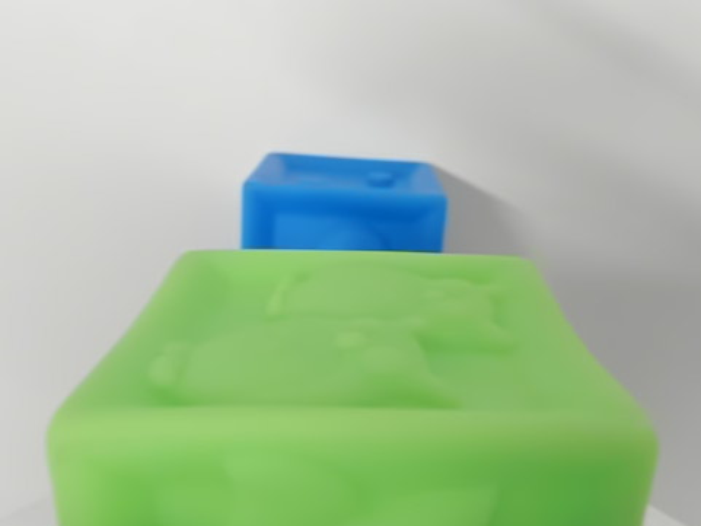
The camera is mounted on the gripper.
Guess how far the spot at pixel (337, 127) is from the lens. Report lengths in millimeters. A rough figure will do.
236 mm
Please tell me the depth of the spot at pixel (131, 8) as seen from the camera. Report lengths in millimeters. A rough figure will do.
227 mm
Along the viewing direction, how far away is the spot at pixel (228, 102), in millimeters? A rough figure will do.
235 mm
What depth would a depth sensor at the camera report for the spot at pixel (299, 69), in millimeters? A rough figure will do.
231 mm
